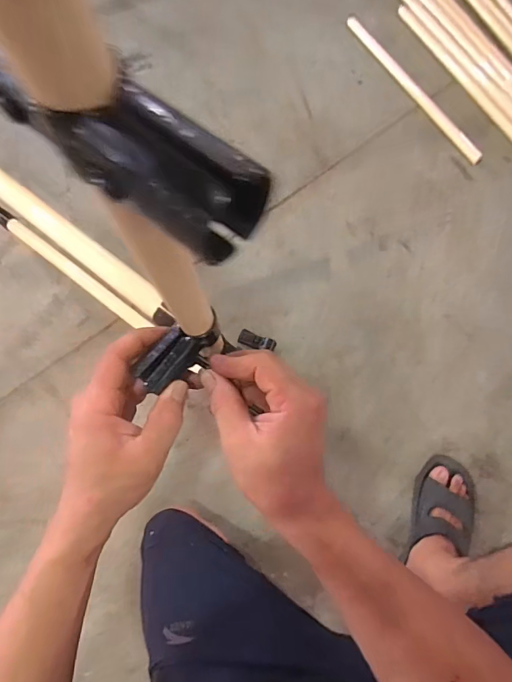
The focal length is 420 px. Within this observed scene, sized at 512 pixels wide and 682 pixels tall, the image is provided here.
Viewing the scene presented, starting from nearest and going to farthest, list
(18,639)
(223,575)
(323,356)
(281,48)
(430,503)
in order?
(18,639) → (223,575) → (430,503) → (323,356) → (281,48)

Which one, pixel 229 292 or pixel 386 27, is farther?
pixel 386 27

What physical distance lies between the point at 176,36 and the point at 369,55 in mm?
580

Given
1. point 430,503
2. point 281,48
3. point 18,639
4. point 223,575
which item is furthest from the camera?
point 281,48

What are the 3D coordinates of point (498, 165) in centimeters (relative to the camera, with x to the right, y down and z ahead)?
(64.0, -46.3, 111.2)

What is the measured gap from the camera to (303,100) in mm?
1199

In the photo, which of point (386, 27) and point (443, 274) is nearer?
point (443, 274)

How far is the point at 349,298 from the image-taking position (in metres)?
0.961

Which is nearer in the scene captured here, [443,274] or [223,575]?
[223,575]

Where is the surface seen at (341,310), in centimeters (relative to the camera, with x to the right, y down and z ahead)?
(19.4, -6.8, 95.3)

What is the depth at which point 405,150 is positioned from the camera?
1126mm

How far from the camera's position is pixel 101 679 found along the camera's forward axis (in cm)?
76.7

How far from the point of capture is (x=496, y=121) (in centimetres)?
118.2

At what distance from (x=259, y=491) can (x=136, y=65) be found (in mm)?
1364

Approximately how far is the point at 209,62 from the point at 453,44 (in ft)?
2.486

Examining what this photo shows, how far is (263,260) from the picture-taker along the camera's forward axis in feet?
3.380

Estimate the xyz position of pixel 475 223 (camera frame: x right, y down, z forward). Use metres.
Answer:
(0.530, -0.284, 1.014)

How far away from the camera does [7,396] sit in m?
0.886

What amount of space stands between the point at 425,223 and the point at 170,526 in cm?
86.9

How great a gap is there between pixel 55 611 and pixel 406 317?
0.848 m

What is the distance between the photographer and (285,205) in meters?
1.042

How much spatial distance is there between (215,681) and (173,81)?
1388 millimetres

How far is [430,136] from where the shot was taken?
3.726 ft
